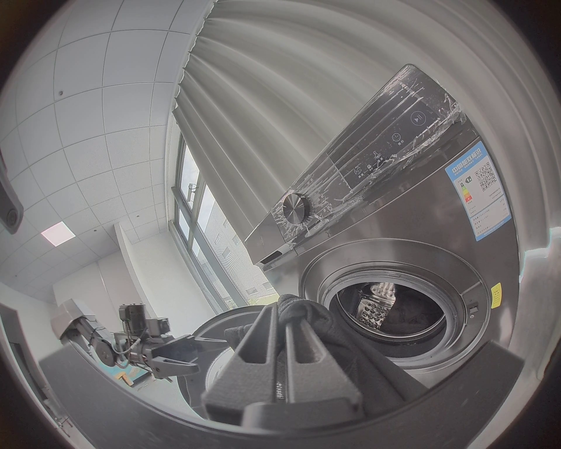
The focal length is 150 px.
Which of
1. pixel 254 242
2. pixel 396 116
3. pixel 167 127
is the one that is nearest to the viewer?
pixel 396 116

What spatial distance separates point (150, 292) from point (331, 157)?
3833mm

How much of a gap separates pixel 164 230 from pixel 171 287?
1.532 metres

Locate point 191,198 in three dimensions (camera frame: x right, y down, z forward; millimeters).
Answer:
(-1481, -431, 2266)

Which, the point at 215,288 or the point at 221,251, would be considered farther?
the point at 215,288

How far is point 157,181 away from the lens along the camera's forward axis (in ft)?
7.261

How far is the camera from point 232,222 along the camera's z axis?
122.2 centimetres

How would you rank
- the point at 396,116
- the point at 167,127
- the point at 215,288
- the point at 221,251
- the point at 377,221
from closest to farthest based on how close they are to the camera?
1. the point at 396,116
2. the point at 377,221
3. the point at 167,127
4. the point at 221,251
5. the point at 215,288

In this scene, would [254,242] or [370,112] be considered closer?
[370,112]

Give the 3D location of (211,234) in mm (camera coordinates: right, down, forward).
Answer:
(-1170, 161, 2416)

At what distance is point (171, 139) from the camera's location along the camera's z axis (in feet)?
5.915

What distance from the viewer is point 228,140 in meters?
0.964

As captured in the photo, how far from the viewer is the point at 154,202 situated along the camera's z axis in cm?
253.7

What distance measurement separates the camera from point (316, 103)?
55.4 centimetres

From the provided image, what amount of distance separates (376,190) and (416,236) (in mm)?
91

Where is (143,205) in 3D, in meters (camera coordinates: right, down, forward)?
(-2.729, -0.380, 2.366)

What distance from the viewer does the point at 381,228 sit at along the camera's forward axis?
20.3cm

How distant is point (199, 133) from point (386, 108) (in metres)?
1.497

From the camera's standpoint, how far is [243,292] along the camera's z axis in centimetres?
244.2

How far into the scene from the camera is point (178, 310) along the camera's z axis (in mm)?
2632

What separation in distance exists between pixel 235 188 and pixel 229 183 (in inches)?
2.82

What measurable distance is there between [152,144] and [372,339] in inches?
115.15

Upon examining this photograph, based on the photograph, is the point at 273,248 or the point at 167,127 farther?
the point at 167,127
